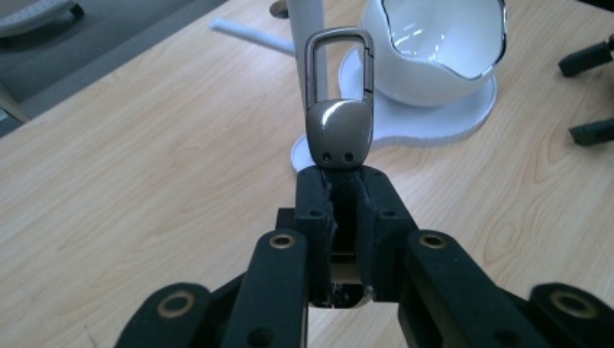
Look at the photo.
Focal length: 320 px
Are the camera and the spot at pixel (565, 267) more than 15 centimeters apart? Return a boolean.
True
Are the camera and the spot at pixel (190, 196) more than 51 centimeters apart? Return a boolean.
False
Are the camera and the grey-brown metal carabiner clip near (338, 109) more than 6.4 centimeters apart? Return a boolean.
True
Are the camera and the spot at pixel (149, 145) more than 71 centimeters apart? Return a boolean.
False
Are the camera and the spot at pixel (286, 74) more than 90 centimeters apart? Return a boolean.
False
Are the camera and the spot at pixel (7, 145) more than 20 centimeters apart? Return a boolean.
True
